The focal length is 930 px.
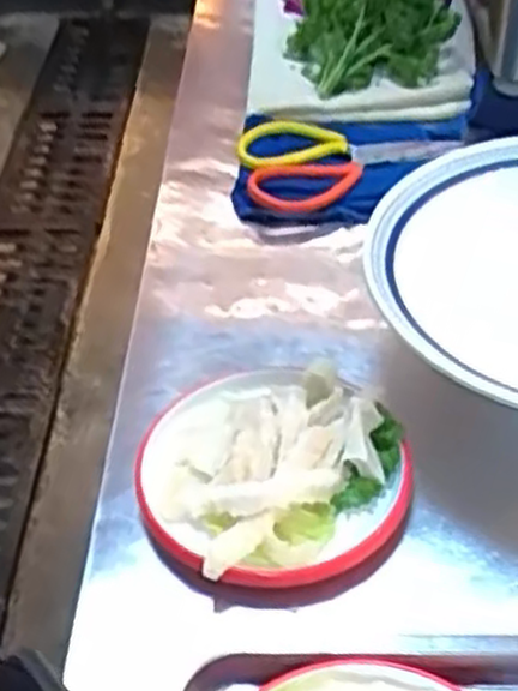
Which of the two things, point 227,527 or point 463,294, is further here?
point 463,294

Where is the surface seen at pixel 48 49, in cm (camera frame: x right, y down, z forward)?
(-55.5, -76.5, 262.3)

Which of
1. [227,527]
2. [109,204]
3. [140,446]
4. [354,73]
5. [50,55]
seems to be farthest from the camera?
[50,55]

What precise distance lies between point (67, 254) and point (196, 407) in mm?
1469

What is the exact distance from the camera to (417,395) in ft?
2.23

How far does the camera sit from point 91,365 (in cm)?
180.4

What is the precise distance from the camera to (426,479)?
2.208 feet

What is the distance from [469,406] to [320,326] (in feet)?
0.44

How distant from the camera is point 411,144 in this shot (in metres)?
0.88

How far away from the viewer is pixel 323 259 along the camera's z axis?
2.605 feet

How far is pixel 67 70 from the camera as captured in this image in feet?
8.29

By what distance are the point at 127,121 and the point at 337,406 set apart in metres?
1.88

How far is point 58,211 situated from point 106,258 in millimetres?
259

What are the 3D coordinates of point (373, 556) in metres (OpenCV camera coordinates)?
(0.070, 0.128, 0.555)

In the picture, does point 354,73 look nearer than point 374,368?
No

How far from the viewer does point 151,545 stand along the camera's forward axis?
572mm

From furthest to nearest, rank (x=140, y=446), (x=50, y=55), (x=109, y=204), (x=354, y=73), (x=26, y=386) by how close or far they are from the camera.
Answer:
(x=50, y=55) > (x=109, y=204) > (x=26, y=386) > (x=354, y=73) > (x=140, y=446)

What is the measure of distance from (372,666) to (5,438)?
4.376 ft

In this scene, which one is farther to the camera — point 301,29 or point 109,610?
point 301,29

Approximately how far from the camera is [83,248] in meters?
2.04

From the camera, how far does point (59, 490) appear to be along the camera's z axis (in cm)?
158.9

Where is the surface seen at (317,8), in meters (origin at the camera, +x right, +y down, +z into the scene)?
(0.059, -0.334, 1.005)
